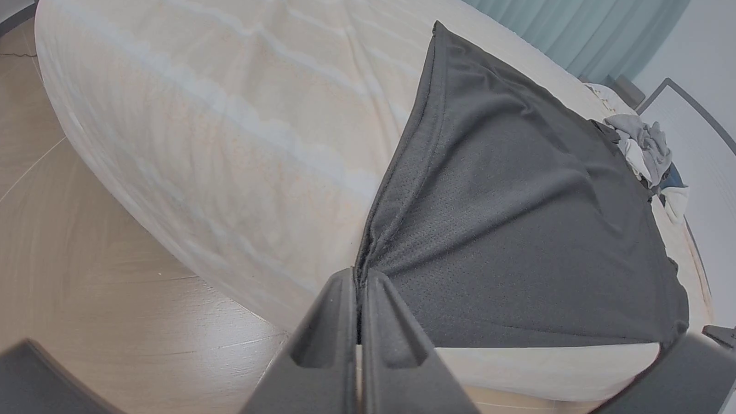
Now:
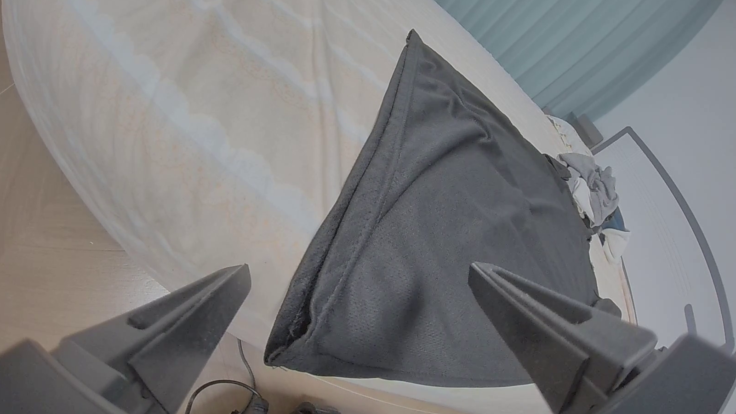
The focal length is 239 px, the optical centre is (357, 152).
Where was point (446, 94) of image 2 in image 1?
[479, 72]
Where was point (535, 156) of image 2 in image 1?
[581, 124]
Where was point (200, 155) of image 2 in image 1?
[278, 154]
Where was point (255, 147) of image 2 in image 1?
[325, 141]
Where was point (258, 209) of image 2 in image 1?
[338, 194]
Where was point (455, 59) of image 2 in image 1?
[481, 42]
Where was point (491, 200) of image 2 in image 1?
[547, 166]
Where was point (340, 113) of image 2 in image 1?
[392, 104]
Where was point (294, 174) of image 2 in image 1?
[364, 160]
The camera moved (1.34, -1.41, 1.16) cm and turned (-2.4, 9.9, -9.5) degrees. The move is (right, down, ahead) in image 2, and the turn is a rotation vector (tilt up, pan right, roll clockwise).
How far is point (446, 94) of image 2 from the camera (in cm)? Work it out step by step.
Same point in image 1: (479, 72)
Lens distortion: too large to triangulate
Estimated depth ≈ 28.1 cm
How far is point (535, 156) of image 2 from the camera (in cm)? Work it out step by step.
Same point in image 1: (581, 124)
Lens distortion: too large to triangulate
Estimated depth ≈ 41.1 cm
